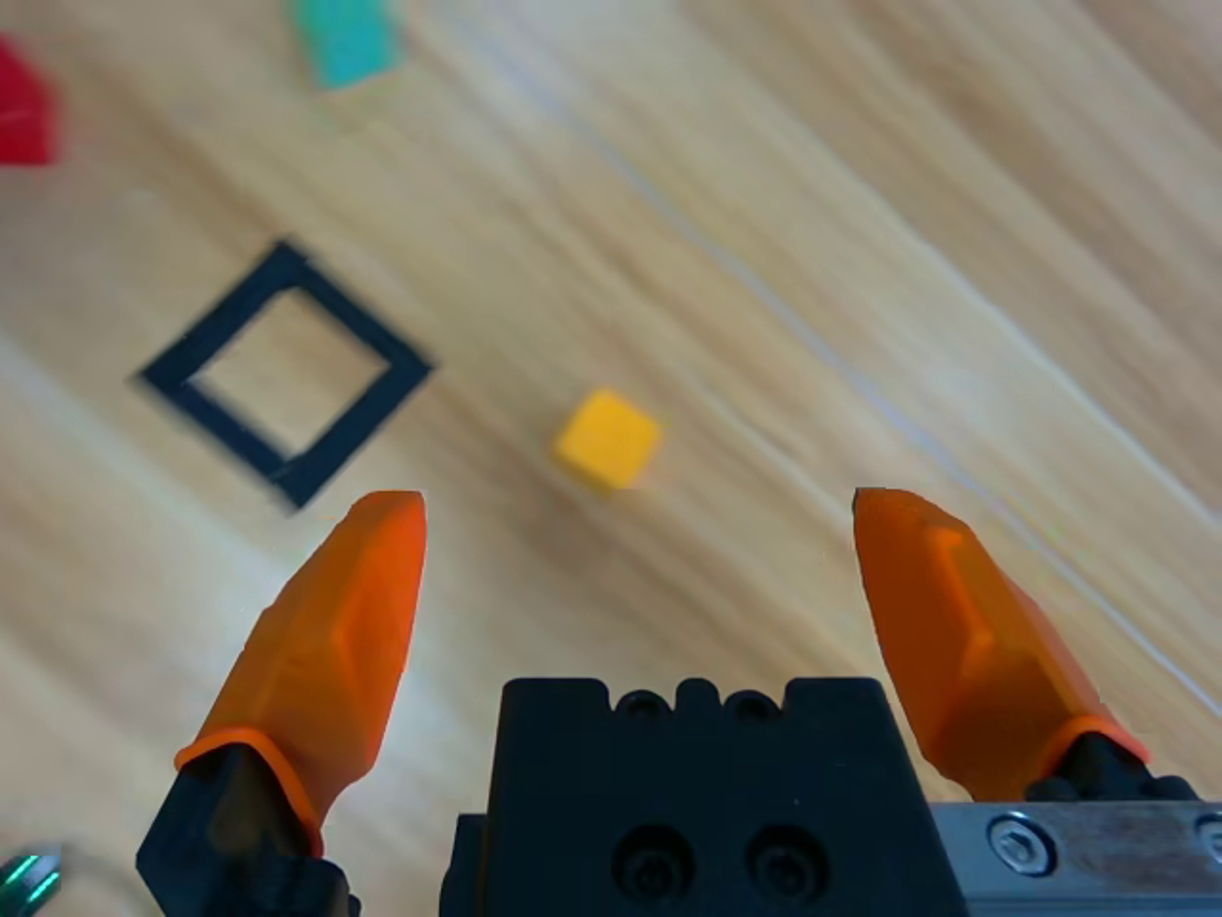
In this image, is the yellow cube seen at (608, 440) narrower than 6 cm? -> Yep
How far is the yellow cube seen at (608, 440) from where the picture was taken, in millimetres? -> Approximately 363 mm
